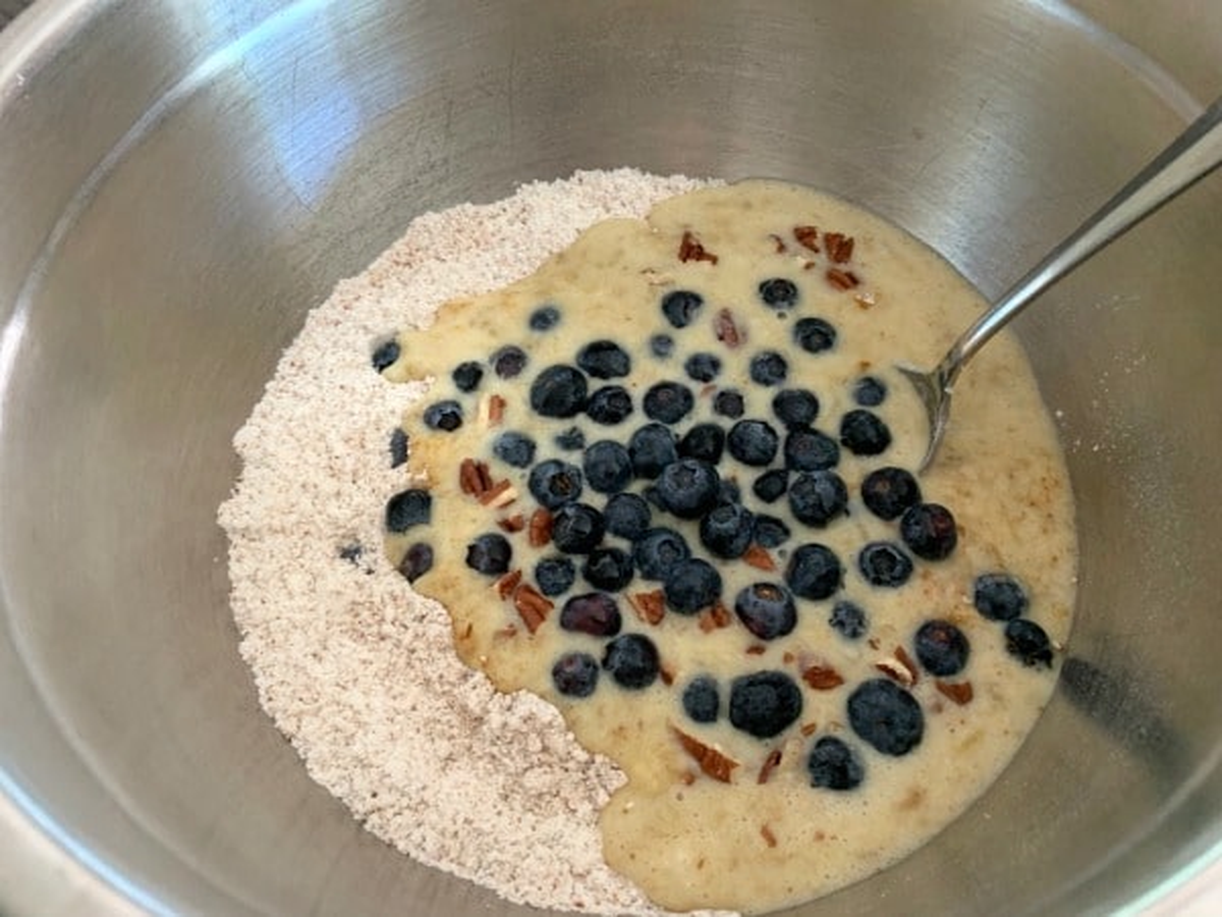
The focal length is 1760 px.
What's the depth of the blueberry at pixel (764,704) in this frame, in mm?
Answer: 392
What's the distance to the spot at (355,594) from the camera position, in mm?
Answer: 414
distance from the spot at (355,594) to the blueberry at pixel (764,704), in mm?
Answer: 100
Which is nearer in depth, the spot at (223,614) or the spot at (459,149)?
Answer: spot at (223,614)
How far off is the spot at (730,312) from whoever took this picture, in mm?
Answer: 461
